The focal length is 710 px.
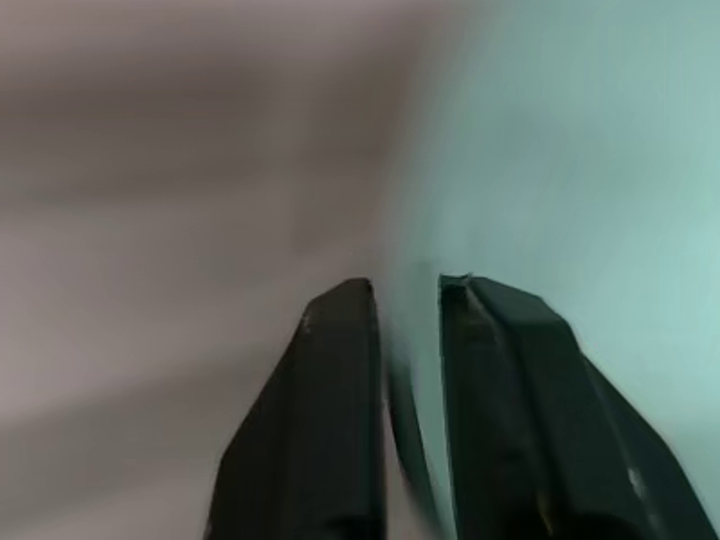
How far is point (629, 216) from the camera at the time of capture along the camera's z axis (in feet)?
0.388

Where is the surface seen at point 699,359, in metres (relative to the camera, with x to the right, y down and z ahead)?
(0.059, 0.015, 0.125)

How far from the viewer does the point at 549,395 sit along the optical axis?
0.068 meters

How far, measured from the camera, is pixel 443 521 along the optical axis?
0.088 m

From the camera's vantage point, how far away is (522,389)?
6.9 centimetres

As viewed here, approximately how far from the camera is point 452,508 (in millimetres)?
83

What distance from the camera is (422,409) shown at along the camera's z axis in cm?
8.3

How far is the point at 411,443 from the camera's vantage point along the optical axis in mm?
82

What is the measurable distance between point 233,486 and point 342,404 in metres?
0.013

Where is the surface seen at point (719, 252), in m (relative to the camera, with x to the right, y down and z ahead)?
(0.062, -0.003, 0.123)

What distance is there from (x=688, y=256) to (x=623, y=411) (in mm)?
62

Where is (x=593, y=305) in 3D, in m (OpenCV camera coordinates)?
(0.038, 0.006, 0.118)

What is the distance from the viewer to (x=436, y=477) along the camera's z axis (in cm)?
8.5

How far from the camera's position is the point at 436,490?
0.282 ft
